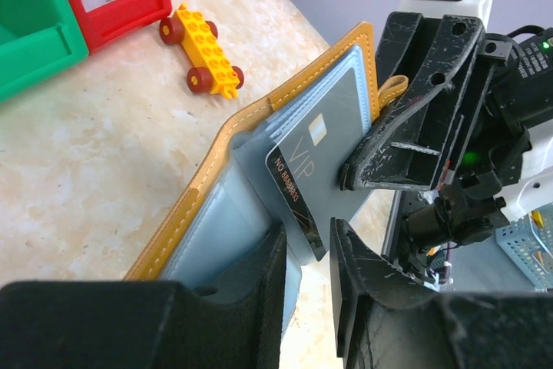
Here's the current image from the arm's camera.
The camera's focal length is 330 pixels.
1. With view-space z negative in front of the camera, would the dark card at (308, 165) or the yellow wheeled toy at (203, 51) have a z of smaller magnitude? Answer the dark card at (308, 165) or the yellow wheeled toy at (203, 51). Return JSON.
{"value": "the dark card"}
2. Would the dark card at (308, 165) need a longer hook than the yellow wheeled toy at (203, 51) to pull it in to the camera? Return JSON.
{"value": "no"}
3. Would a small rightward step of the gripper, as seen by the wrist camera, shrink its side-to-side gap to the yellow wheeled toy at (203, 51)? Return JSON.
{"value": "no"}
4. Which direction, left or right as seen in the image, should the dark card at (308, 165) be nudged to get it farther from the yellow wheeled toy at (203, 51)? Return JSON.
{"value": "right"}
